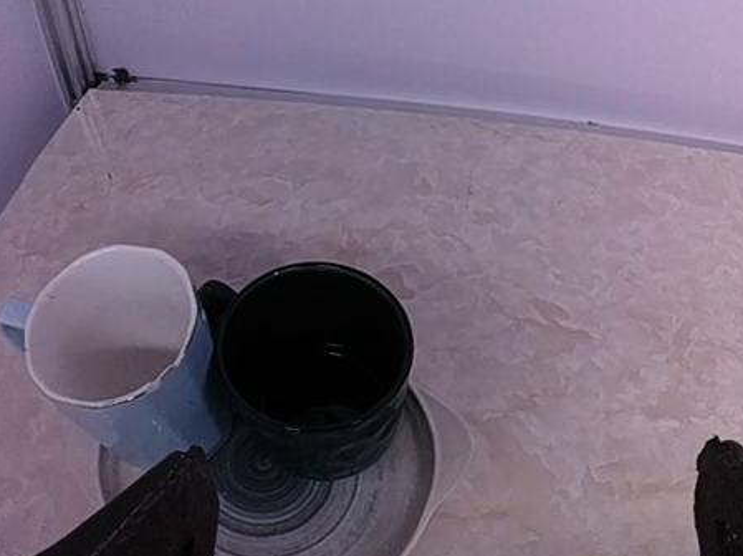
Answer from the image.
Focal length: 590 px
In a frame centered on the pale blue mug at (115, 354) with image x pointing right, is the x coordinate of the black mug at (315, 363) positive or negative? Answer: positive
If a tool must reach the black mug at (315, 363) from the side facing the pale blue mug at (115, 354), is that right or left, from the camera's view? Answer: left
